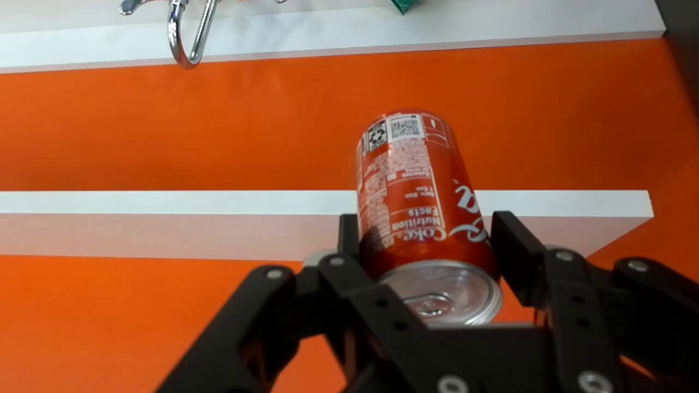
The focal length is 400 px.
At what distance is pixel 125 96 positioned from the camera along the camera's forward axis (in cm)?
79.1

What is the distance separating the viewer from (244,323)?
3.79 inches

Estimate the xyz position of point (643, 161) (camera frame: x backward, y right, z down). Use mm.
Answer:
(-609, 442, -55)

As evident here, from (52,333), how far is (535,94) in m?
0.858

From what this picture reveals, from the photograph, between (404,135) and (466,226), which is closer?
(466,226)

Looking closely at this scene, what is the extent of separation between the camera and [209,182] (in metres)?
0.688

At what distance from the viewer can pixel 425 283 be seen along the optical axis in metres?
0.137

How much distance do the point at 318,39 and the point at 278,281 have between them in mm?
735

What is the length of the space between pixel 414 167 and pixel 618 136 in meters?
0.620

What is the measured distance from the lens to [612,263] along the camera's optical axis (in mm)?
550

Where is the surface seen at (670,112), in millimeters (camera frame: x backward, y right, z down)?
(-636, 504, -136)

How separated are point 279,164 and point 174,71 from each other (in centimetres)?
32.2

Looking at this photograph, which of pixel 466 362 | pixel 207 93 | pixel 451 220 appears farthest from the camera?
pixel 207 93

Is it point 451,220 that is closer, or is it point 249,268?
point 451,220

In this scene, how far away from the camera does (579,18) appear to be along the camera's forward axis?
2.289 ft

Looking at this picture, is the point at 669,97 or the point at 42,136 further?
the point at 42,136

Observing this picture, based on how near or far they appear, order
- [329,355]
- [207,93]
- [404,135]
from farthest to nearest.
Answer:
[207,93], [329,355], [404,135]

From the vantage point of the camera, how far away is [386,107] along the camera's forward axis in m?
0.702

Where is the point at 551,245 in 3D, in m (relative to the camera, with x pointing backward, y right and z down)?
(-0.436, 0.217, 0.051)

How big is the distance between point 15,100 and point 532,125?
3.299ft

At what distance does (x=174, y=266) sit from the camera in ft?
2.033

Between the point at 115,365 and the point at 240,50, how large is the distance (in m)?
0.584

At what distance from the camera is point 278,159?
0.688 meters
